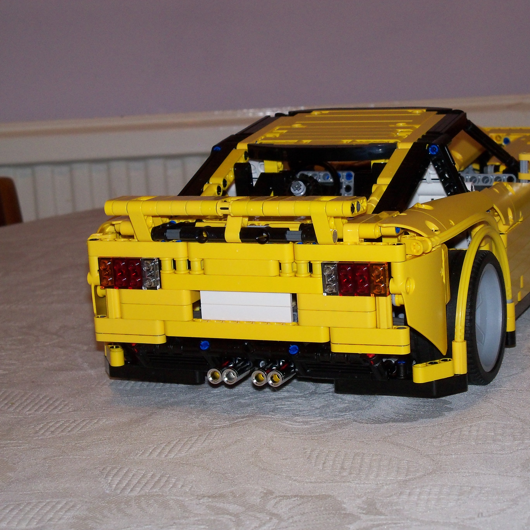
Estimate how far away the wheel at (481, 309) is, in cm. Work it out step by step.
Opposite edges: (477, 251), (477, 384)
Physical size ~ 6.9 cm
Size in pixels = 384 - 251 = 133 px
Focal length ~ 1430 px
Distance = focal length * physical size / size in pixels = 1430 * 6.9 / 133 = 74.2 cm
